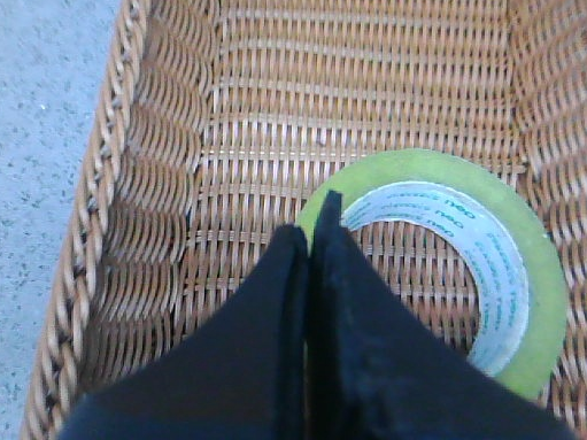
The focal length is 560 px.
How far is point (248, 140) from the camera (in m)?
0.30
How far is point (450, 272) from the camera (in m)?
0.27
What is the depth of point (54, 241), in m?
0.28
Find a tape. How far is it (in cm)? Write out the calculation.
Pixel: (433, 190)
Edge pixels: (348, 166), (564, 331)
Apparent span = sqrt((564 - 348)^2 + (331 - 166)^2) = 272 px
Real span: about 10.3 cm
Depth = focal length * real span / apparent span = 560 * 10.3 / 272 = 21.2 cm
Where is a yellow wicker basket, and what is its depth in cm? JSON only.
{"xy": [306, 31], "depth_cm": 32.7}
